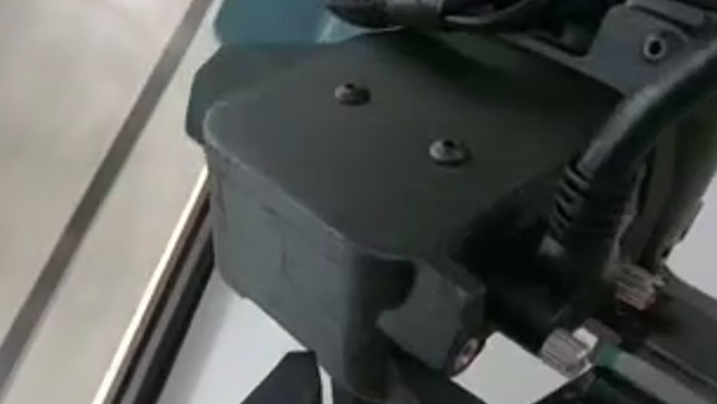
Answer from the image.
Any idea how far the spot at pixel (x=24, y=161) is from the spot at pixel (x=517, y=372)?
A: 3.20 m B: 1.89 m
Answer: B
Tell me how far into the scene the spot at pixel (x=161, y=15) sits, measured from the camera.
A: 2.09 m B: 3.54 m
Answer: A
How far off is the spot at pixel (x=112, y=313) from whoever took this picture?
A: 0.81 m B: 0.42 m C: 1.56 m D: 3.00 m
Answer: C
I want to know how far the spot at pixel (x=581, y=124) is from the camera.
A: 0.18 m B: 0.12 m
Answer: B
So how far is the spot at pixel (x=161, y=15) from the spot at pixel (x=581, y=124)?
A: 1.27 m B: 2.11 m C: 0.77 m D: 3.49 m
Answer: B
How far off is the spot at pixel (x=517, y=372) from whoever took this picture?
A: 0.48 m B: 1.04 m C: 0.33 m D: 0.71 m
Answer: C
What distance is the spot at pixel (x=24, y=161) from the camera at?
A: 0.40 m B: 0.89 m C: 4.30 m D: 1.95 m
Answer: D
